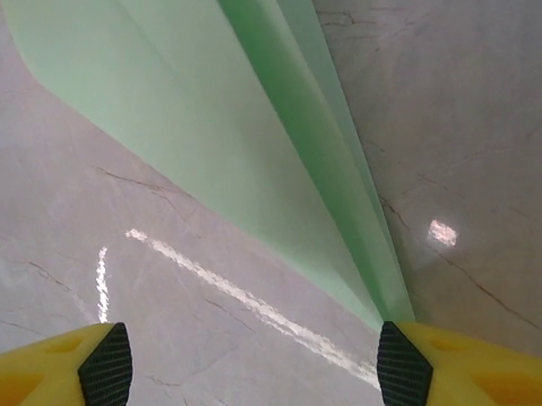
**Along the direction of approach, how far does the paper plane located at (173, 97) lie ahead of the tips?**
Approximately 4.0 cm.

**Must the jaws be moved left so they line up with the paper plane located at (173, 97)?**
Yes.

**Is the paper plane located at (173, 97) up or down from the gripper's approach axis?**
Up.

